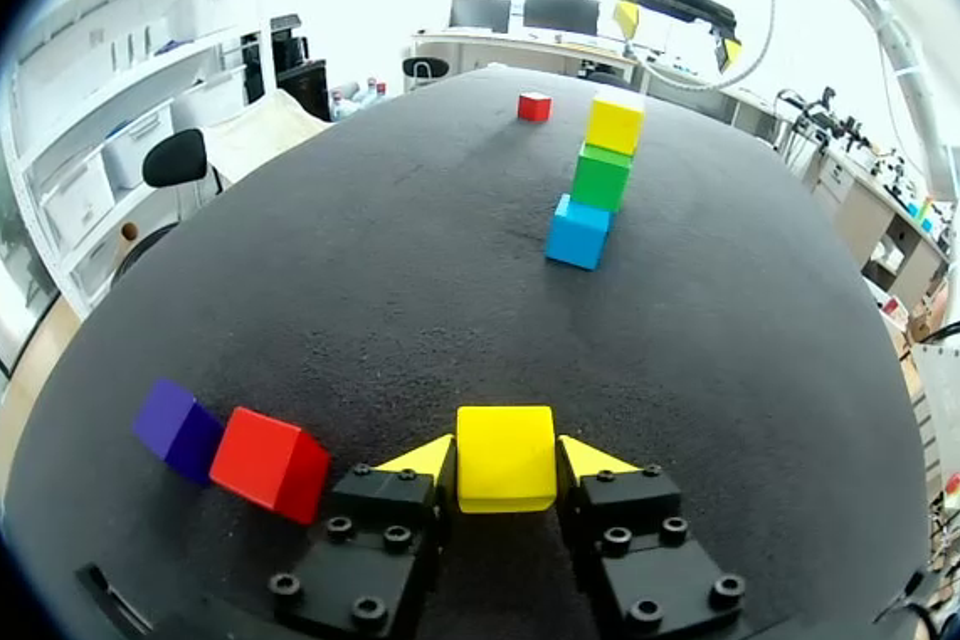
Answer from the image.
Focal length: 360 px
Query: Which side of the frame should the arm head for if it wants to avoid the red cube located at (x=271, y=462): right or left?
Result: Right.
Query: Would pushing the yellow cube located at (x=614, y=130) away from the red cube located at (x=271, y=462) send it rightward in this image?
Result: Yes.
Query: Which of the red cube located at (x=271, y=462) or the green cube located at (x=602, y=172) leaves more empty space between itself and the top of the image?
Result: The red cube.
